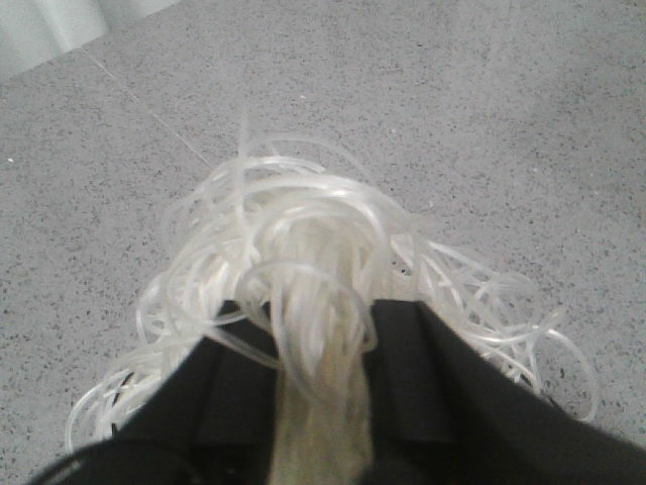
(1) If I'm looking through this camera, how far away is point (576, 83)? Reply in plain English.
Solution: Approximately 36.6 cm.
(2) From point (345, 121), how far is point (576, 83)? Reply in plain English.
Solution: That's roughly 17.3 cm.
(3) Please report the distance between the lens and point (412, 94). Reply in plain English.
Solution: 36.8 cm from the camera.
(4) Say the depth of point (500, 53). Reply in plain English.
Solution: About 39.4 cm.
